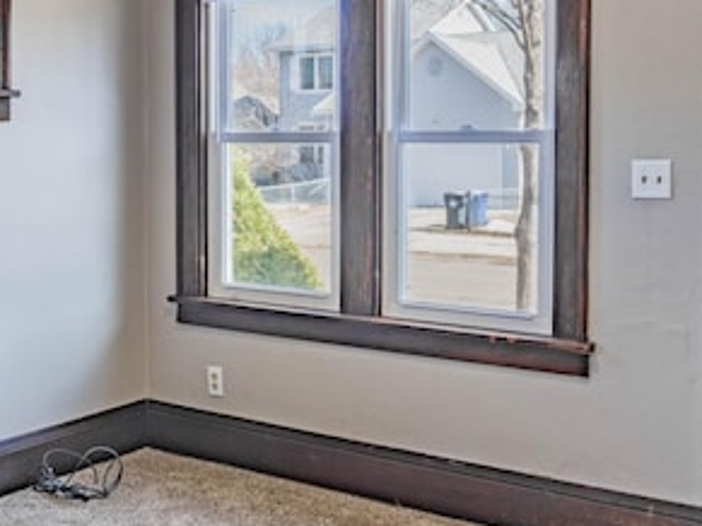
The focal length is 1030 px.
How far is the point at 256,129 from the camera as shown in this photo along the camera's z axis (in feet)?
13.4

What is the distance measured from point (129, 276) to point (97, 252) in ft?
0.68

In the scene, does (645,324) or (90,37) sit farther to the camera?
(90,37)

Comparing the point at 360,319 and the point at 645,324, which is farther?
the point at 360,319

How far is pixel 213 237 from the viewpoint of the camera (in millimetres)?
4219

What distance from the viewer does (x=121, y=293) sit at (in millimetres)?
4286

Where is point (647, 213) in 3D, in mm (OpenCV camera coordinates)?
(916, -155, 3195)

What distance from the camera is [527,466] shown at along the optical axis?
138 inches

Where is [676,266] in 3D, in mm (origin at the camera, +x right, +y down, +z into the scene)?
(992, 8, 3168)

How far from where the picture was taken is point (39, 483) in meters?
3.86

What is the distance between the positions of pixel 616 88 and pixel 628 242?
1.59ft

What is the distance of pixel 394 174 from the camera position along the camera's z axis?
3.72 metres

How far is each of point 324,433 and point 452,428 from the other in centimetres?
55

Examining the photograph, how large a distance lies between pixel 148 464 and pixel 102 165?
121 cm

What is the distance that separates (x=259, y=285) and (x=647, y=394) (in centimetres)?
159

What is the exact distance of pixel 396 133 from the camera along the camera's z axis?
3.70 m

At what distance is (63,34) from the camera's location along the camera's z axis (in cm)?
389

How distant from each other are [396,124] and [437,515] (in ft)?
4.51

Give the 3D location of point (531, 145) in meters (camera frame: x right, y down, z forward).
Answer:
(0.61, -0.39, 3.44)

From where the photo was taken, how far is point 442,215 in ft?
12.0
